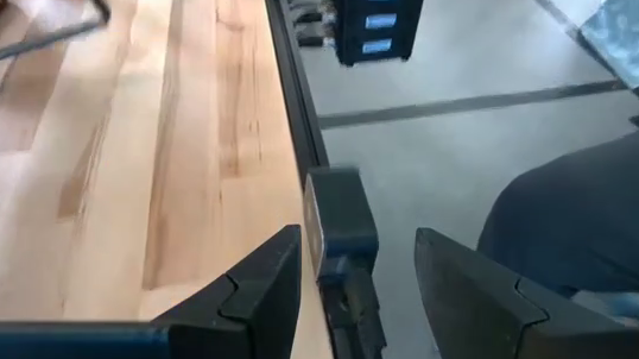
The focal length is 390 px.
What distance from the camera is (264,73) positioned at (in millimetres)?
317

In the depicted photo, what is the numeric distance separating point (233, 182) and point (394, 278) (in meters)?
0.92

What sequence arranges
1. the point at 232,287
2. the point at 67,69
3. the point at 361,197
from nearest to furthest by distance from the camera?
1. the point at 232,287
2. the point at 361,197
3. the point at 67,69

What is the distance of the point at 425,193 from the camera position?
1.25m

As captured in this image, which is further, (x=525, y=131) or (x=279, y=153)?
(x=525, y=131)

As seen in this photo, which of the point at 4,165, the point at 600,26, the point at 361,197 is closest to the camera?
the point at 361,197

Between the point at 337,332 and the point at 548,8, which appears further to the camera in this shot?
the point at 548,8

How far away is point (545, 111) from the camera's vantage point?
1.50 meters

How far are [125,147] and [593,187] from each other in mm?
602

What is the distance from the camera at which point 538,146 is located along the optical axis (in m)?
1.38

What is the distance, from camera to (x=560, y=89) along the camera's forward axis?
157.1 centimetres

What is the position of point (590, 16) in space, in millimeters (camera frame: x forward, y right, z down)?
(1853, 1328, -798)

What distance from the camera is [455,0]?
2.03 meters

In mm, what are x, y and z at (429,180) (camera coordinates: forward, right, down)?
(1286, 369, 2)

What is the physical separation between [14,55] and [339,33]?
1.295 feet

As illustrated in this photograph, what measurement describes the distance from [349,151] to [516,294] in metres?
1.31

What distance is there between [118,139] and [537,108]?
1604 millimetres

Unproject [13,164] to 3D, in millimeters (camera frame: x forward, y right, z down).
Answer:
(259, -206, -10)

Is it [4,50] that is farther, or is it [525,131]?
[525,131]

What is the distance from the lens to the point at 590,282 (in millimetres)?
546

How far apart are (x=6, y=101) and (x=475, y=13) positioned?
2.10 meters

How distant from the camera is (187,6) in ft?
1.26

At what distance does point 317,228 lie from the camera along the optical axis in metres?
0.17
